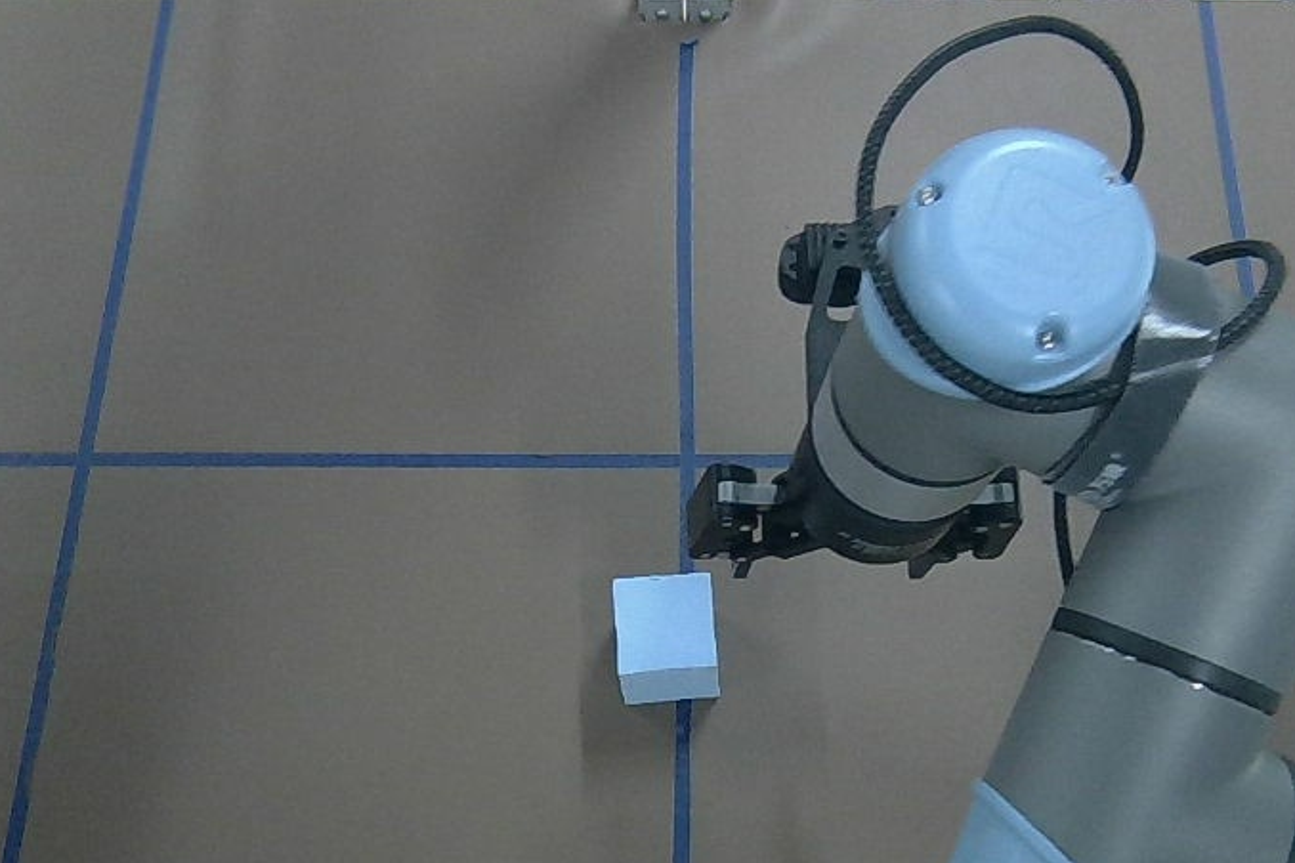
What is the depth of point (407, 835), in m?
0.81
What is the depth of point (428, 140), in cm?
98.8
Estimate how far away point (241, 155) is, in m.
0.98
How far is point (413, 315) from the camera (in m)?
0.94
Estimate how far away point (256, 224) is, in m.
0.96
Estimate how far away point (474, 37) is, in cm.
102.8
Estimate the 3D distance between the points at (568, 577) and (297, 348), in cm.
26.3
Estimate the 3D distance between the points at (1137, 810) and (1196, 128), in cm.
77.3
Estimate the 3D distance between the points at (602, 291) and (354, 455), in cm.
20.9
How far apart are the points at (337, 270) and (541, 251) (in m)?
0.14
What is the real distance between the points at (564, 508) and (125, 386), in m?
0.32
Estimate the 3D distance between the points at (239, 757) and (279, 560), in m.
0.13
